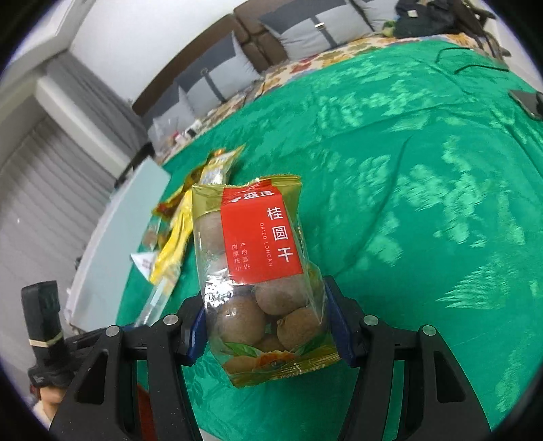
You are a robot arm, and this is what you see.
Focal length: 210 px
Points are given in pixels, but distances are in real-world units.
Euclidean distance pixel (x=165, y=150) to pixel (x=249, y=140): 1332 mm
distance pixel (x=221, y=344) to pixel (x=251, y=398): 91 mm
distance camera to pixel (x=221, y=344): 83 mm
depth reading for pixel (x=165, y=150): 1402 mm
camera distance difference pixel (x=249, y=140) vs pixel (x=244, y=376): 298 mm
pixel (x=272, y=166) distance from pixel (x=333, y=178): 103 mm
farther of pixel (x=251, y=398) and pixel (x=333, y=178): Pixel (x=333, y=178)
